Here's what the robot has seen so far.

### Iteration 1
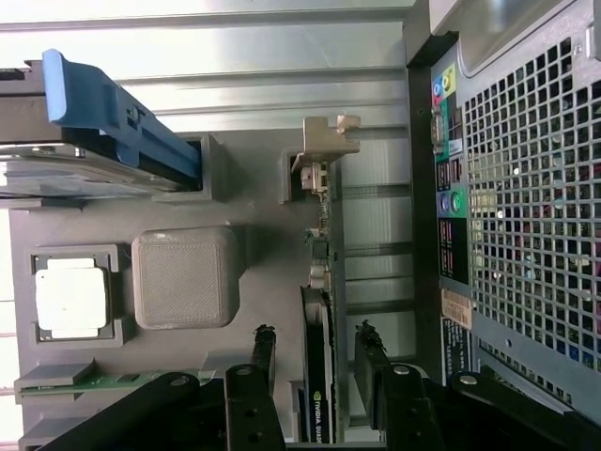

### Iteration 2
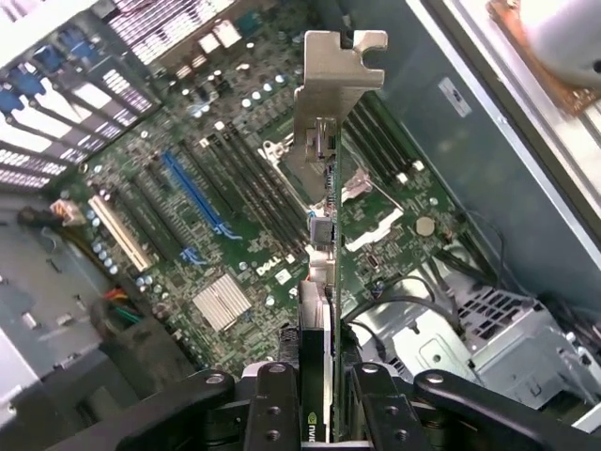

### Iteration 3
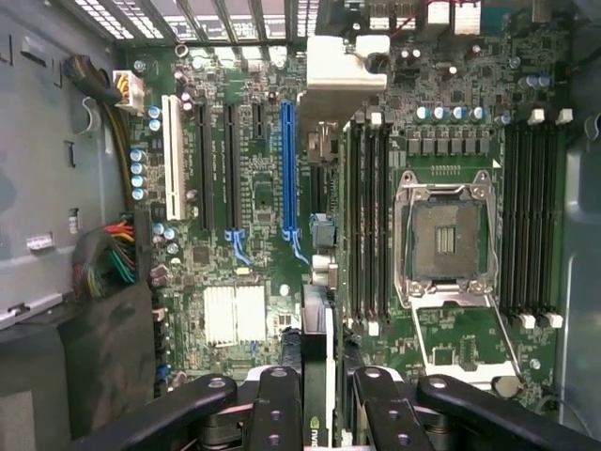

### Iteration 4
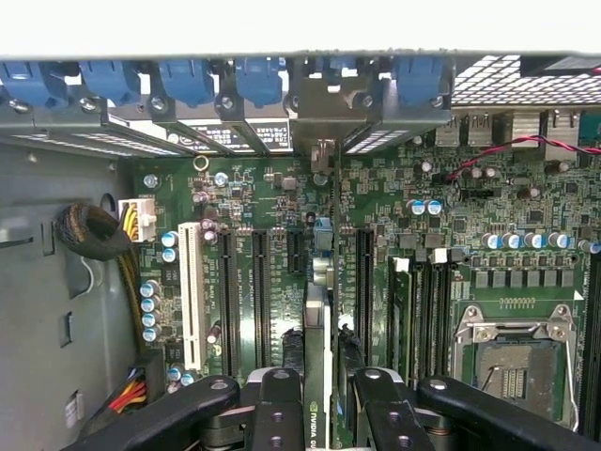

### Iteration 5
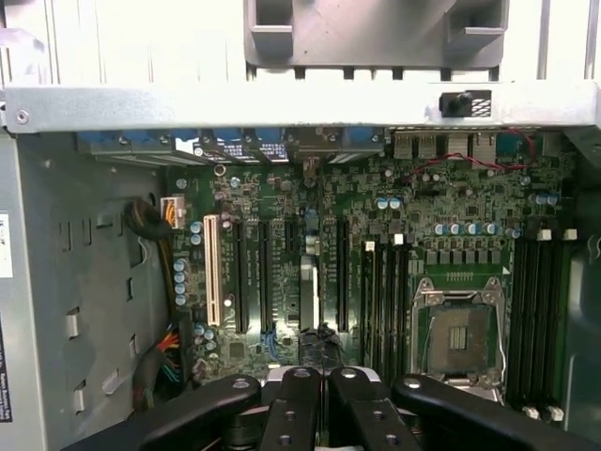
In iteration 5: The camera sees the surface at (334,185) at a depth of 28.9 cm.
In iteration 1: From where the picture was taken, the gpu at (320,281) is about 17.5 cm away.
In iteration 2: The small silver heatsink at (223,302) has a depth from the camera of 36.4 cm.
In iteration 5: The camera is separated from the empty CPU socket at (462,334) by 30.3 cm.
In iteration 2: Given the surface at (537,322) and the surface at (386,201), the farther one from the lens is the surface at (386,201).
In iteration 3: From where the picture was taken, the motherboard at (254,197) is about 27.2 cm away.
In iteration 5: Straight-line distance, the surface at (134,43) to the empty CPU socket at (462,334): 35.6 cm.
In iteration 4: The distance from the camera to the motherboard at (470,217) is 22.0 cm.
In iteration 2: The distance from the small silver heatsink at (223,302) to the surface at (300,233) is 10.3 cm.
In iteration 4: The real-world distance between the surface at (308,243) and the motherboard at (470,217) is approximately 9.8 cm.
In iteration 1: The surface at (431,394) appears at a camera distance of 9.9 cm.
